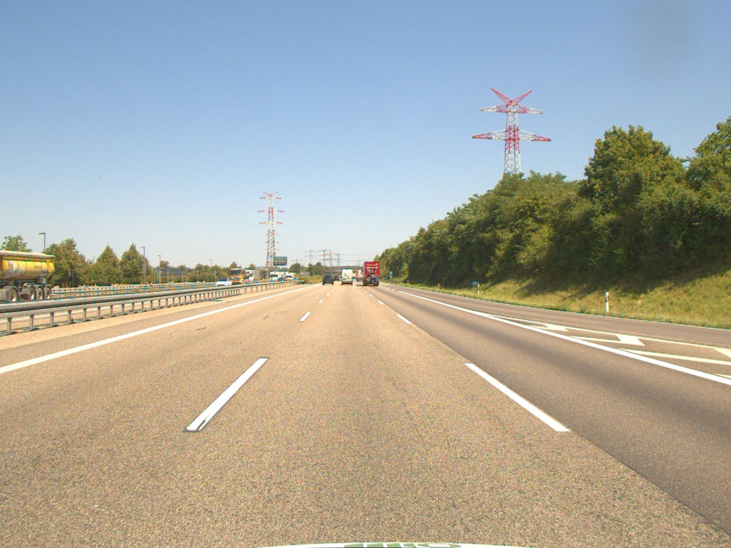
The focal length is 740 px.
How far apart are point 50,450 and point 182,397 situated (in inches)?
118

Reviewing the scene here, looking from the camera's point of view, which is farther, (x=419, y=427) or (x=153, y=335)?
(x=153, y=335)

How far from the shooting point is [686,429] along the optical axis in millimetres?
7722

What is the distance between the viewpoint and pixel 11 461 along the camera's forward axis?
238 inches

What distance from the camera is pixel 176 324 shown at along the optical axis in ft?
75.5

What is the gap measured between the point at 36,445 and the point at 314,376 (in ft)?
17.2

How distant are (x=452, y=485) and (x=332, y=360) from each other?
8248 mm

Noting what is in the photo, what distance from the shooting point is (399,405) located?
898cm

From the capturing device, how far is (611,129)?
5368cm

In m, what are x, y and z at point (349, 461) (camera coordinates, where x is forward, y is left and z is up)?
(6.16, 0.13, -1.49)

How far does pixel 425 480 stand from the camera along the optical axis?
18.6ft

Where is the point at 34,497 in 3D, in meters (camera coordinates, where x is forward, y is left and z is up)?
(5.10, 2.28, -1.47)

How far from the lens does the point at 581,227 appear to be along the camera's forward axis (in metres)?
51.0

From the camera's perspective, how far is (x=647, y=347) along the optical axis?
17478mm

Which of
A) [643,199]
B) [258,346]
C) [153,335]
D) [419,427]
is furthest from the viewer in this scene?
[643,199]

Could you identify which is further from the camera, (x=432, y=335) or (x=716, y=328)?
(x=716, y=328)

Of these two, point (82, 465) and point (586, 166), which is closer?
point (82, 465)

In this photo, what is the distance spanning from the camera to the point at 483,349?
16.4m

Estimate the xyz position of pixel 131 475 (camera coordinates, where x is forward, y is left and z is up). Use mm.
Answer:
(5642, 1787, -1468)

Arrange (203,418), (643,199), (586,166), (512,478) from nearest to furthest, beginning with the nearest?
(512,478), (203,418), (643,199), (586,166)

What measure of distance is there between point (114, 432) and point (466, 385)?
211 inches

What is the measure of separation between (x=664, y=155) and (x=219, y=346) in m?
43.7

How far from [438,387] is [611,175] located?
43.2 m
